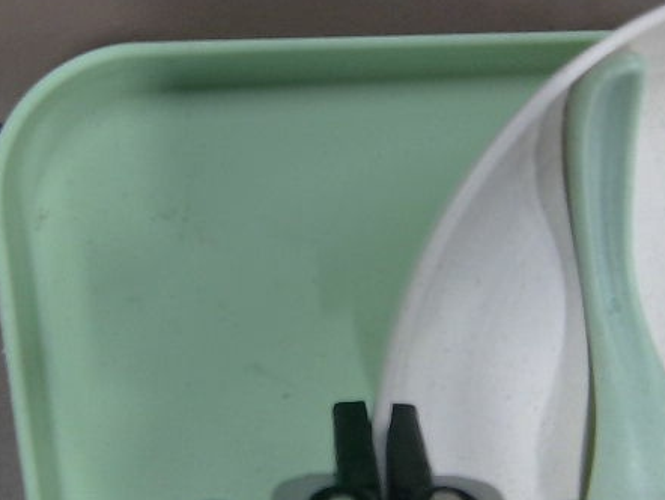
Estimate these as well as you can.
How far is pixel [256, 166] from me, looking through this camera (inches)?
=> 7.5 in
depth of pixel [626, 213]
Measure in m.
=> 0.182 m
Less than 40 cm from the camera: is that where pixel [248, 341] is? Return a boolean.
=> true
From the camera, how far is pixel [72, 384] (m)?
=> 0.184 m
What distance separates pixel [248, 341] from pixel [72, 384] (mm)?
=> 48 mm
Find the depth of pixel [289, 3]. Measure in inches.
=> 7.3 in
